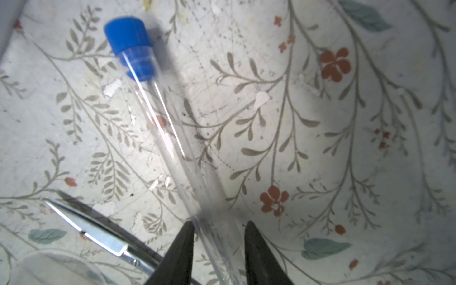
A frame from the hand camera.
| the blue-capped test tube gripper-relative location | 0.0 cm left, 0.6 cm down and 0.4 cm forward |
